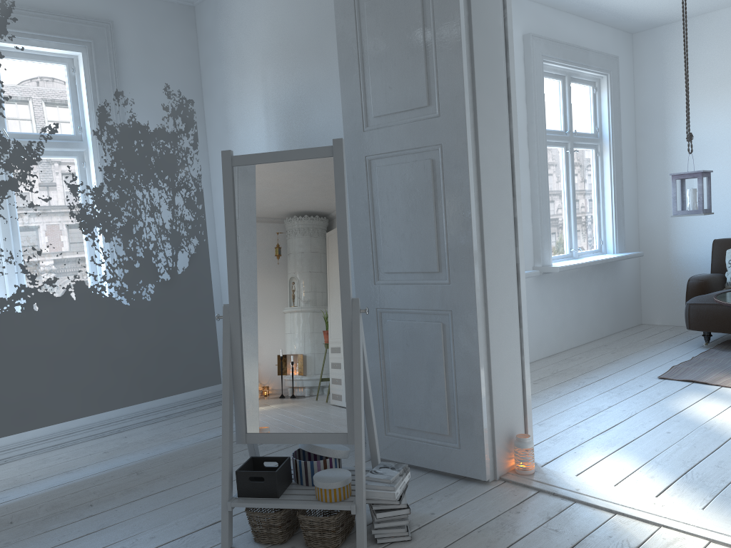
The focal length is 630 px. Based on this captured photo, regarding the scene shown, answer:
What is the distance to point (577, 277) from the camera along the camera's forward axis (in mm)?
5457

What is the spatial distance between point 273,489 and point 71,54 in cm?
297

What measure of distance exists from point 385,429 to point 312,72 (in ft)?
6.36

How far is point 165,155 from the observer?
11.9 feet

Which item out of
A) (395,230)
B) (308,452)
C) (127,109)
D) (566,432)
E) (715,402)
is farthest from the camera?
(127,109)

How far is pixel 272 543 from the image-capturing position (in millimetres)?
2373

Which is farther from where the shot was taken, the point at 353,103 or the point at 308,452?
the point at 353,103

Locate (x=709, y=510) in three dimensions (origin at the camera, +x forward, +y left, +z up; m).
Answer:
(2.40, -1.30, -0.85)

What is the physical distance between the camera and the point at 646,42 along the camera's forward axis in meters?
5.97

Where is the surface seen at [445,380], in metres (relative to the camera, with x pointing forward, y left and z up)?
(2.83, -0.36, -0.43)

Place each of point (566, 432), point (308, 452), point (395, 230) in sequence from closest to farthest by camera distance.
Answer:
point (308, 452) < point (395, 230) < point (566, 432)

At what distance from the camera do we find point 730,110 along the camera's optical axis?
5.52m

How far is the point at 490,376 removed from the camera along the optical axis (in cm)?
277

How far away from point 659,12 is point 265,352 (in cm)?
495

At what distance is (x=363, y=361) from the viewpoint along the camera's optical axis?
239 cm

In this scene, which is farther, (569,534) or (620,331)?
(620,331)

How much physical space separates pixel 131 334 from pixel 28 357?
1.73 ft

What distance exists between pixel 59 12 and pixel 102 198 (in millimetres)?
1228

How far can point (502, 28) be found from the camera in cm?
280

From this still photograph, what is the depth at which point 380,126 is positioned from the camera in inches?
114

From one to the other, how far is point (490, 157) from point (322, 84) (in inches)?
45.1

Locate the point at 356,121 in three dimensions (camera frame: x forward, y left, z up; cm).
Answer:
(297, 4, 77)

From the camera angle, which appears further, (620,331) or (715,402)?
(620,331)
